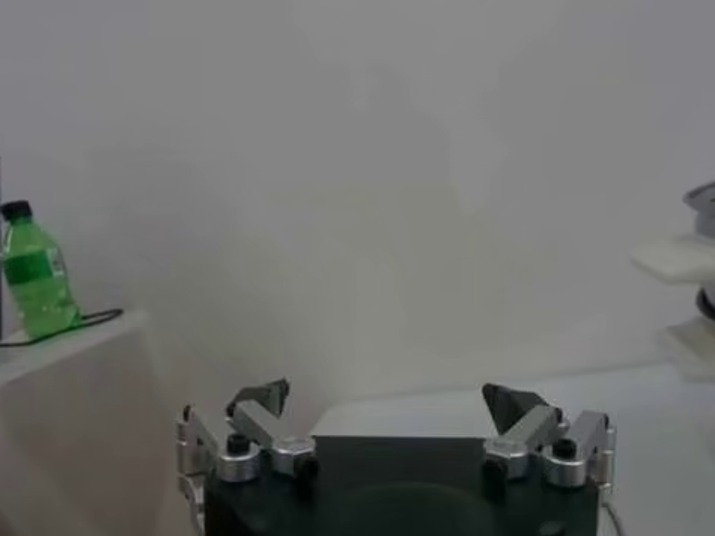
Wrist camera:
Of the spot at pixel (617, 518) and the spot at pixel (346, 368), which lies nearer to the camera?
Answer: The spot at pixel (617, 518)
Checking: how far is the spot at pixel (670, 493) from my camera right now, in inches? No need to be exact. Write numbers in words.
Answer: Fifteen inches
What is the depth value of the spot at pixel (128, 295), in inches? No need to be exact. Write numbers in words.
Answer: Thirty-three inches
The spot at pixel (310, 65) or the spot at pixel (148, 389), which one's closer?
Answer: The spot at pixel (310, 65)
How far from the spot at pixel (310, 65) is the spot at pixel (634, 232), in inches? No need to be exact. Write numbers in words.
Answer: Eighteen inches
